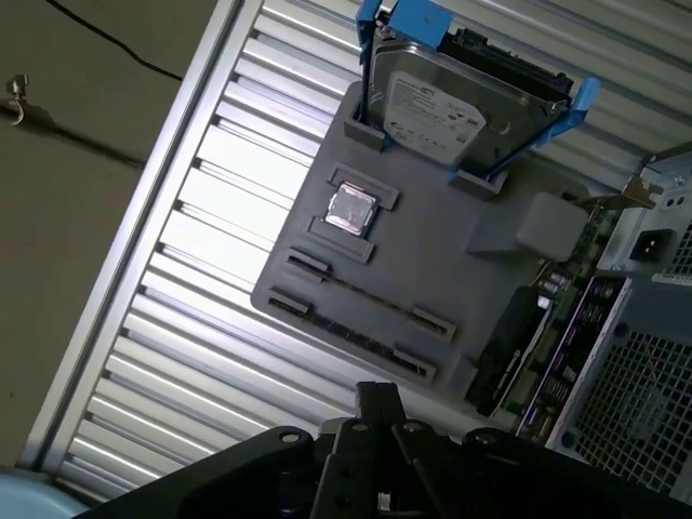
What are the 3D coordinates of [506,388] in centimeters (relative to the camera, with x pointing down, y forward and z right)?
(8.2, 27.9, 10.5)

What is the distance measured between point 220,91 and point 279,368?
23.8 cm

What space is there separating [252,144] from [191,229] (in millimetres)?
88

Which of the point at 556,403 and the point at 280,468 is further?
the point at 556,403

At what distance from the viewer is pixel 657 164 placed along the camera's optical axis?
330mm

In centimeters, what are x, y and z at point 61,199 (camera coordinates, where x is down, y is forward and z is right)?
(-17.8, 116.5, -78.6)

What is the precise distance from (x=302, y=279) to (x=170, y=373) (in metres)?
0.142

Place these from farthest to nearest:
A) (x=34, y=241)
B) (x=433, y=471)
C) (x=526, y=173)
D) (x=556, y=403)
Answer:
(x=34, y=241), (x=526, y=173), (x=556, y=403), (x=433, y=471)

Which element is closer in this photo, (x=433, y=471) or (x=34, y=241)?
(x=433, y=471)

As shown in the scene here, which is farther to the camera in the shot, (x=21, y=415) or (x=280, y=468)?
(x=21, y=415)

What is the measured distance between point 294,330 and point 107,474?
207mm

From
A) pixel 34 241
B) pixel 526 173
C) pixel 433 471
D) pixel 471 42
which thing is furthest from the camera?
pixel 34 241

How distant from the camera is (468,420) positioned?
14.05 inches

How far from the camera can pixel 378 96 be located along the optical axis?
0.888 feet

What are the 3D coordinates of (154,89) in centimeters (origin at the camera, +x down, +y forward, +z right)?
(-47.3, 114.7, -52.1)

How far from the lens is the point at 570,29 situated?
0.350 metres

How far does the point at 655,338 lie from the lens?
252 mm

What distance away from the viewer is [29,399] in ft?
3.916

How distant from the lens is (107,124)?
45.44 inches

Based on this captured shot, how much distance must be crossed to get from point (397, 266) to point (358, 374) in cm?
9.7

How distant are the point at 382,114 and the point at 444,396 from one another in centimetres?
22.7

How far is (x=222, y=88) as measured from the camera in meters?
0.357

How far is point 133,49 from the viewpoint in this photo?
1145 millimetres
